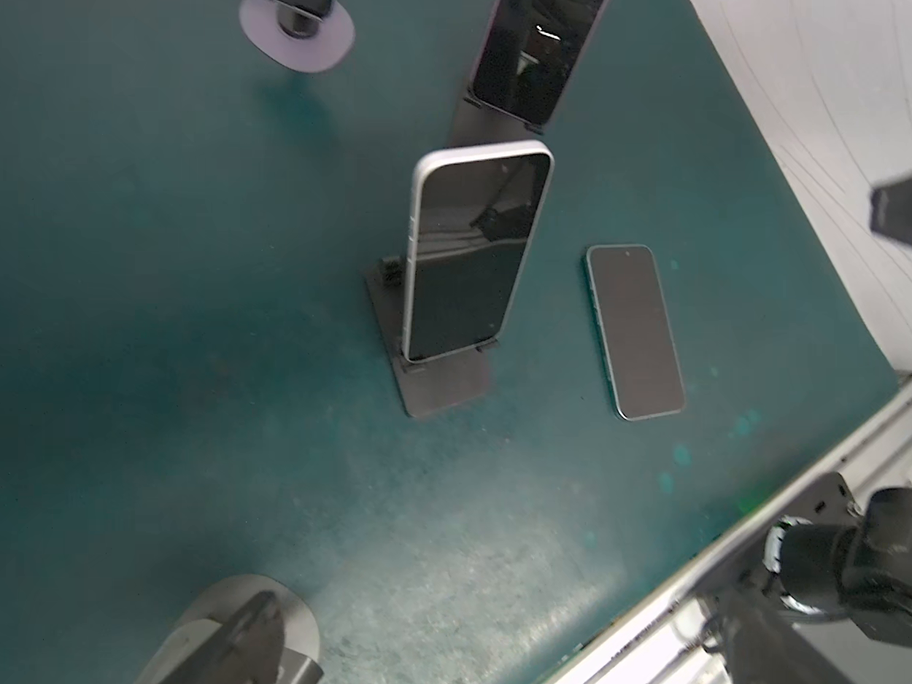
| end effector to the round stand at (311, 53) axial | 40.2 centimetres. |
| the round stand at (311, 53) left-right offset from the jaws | Left 14.9 centimetres. |
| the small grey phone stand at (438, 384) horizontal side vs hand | Left. |
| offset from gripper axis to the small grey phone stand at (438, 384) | Left 4.3 centimetres, then down 10.0 centimetres. |
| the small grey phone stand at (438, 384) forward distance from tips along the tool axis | 25.2 centimetres. |
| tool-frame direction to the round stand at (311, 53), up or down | Up. |
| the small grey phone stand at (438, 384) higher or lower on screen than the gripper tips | Higher. |
